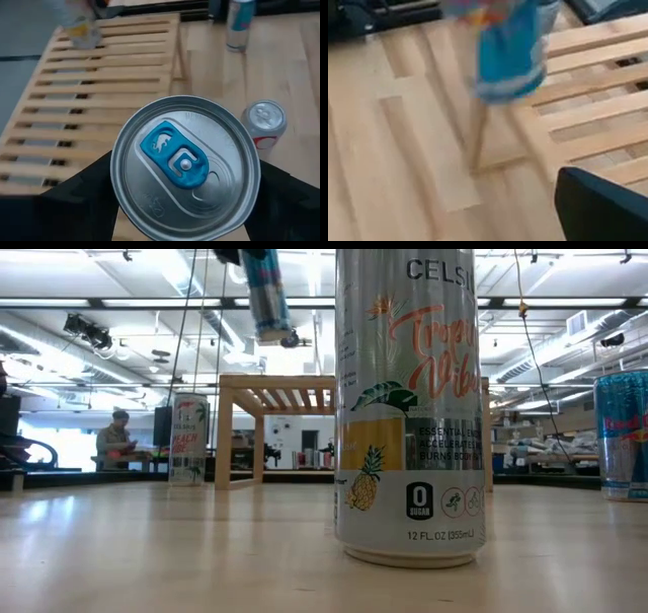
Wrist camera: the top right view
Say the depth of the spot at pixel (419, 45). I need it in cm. 64.2 cm
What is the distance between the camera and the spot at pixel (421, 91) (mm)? 586 mm
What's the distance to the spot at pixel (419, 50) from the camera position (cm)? 63.5 cm
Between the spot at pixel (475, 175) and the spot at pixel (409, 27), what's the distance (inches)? 10.6 in
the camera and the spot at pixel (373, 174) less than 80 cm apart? yes
